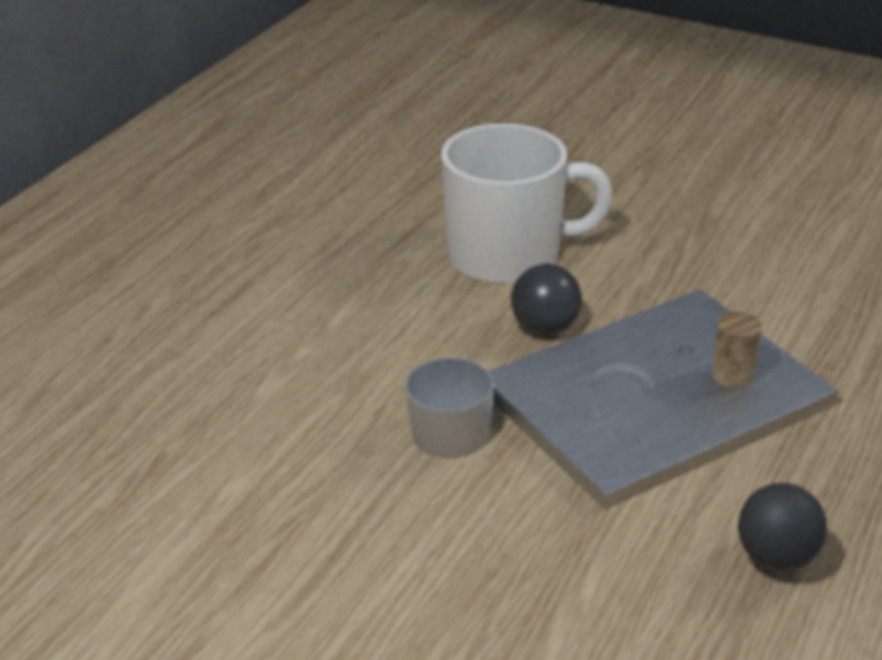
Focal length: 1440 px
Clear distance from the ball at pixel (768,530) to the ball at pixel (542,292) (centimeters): 18.0 cm
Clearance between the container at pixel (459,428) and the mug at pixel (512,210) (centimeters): 12.7 cm
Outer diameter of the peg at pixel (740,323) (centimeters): 2.4 cm
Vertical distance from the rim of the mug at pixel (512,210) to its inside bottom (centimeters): 6.3 cm
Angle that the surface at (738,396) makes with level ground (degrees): 2 deg
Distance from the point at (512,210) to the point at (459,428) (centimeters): 17.5 cm
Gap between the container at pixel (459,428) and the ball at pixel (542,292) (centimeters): 6.8 cm
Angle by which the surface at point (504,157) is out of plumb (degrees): 2 deg
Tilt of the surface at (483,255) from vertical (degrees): 3 deg
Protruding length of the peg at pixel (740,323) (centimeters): 3.5 cm
